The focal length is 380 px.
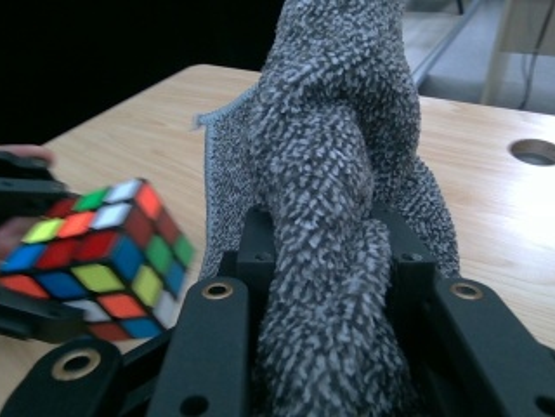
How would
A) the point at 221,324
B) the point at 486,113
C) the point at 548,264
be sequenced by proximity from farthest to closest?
the point at 486,113
the point at 548,264
the point at 221,324

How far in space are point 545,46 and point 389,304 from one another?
158.0 cm

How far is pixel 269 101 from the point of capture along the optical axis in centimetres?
8.4

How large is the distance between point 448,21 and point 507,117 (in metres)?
2.635

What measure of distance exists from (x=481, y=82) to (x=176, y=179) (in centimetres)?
147.7

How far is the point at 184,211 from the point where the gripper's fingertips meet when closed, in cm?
27.4

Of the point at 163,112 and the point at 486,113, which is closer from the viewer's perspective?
the point at 486,113

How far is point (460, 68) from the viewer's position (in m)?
1.619

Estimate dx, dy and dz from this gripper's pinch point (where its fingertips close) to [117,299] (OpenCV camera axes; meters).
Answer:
(-0.082, 0.033, 0.054)

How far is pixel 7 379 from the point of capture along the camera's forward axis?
0.256 meters

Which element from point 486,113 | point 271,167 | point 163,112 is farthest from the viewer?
point 163,112

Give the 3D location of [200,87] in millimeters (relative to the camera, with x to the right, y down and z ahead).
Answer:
(-121, -190, 597)

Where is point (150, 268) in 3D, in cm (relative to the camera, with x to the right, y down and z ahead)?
(-5.9, 2.8, 17.7)

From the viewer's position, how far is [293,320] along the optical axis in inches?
2.60

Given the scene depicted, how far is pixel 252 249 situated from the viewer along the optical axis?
0.076 m

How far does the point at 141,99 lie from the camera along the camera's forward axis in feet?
1.935

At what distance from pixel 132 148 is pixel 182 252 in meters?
0.313

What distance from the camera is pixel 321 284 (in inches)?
2.71

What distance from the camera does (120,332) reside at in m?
0.180

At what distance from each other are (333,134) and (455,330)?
45mm

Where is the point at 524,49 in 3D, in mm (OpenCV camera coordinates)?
(866, -557, 1285)

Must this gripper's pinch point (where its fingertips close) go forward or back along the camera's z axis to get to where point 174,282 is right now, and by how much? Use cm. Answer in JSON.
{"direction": "forward", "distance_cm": 8.4}

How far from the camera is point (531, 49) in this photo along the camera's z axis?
4.181 ft

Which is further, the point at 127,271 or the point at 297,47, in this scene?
the point at 127,271

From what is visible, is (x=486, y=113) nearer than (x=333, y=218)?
No

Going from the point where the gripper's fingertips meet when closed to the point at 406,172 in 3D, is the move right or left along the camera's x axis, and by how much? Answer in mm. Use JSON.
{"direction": "right", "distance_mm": 23}

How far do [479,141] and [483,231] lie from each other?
13.9cm
